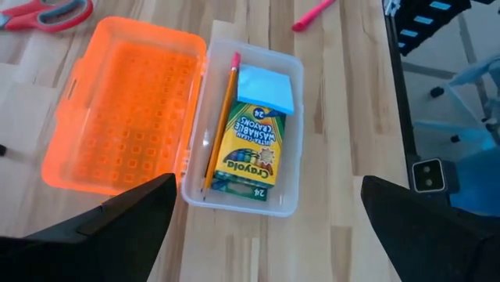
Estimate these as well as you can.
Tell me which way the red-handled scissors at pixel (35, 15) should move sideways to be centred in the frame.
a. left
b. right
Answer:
b. right
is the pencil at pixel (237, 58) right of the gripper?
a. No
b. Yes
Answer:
a. No
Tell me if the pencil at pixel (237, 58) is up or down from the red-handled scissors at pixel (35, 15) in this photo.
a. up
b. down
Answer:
b. down
